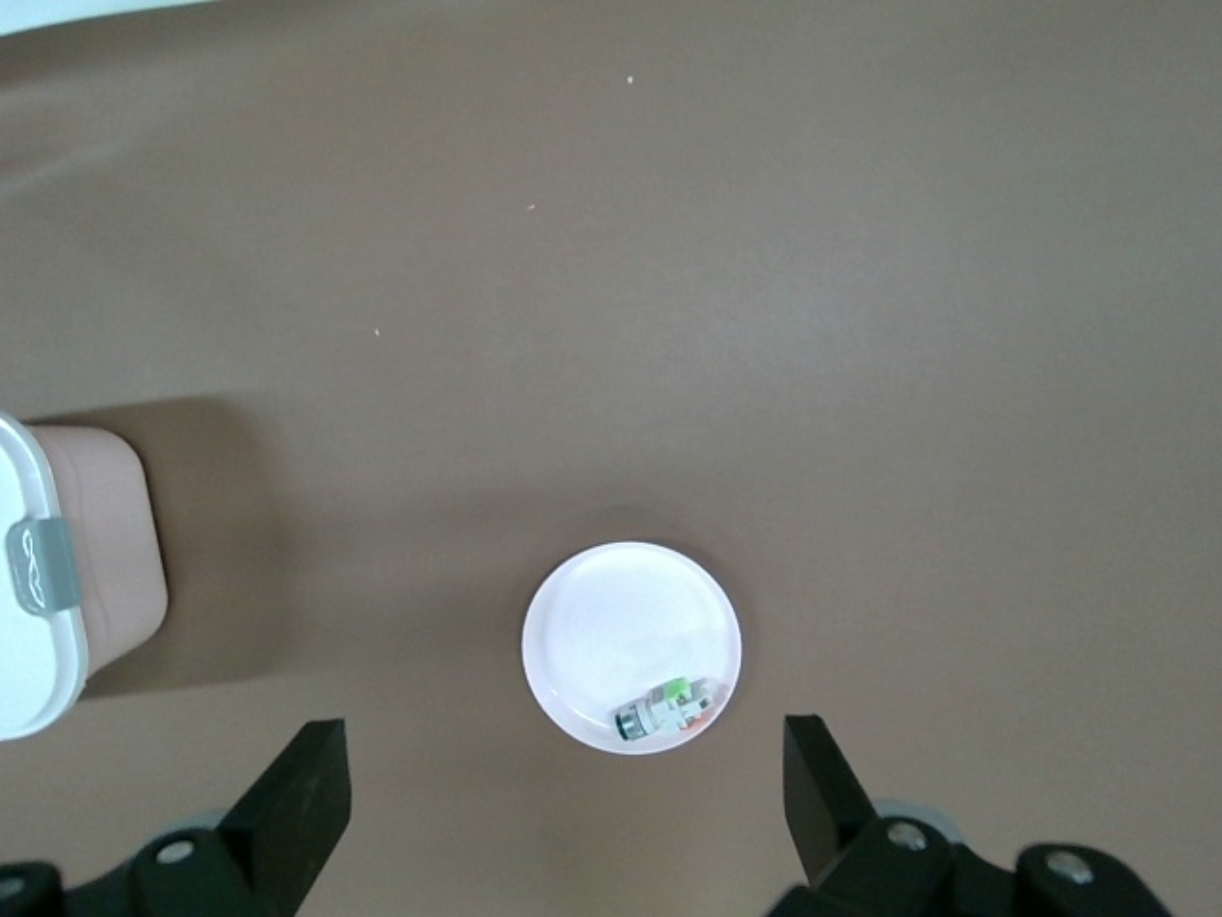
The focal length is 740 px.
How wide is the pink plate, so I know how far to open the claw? Maybe 185 millimetres.
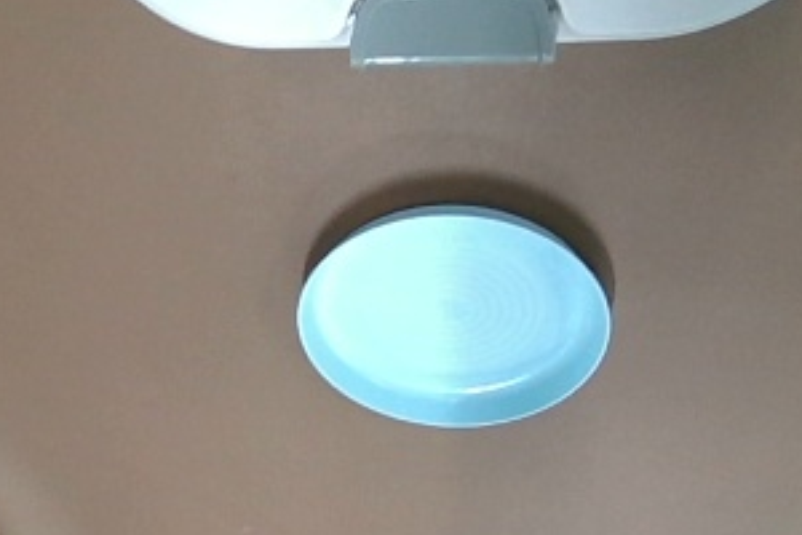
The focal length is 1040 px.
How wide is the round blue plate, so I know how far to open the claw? Maybe 190 millimetres.
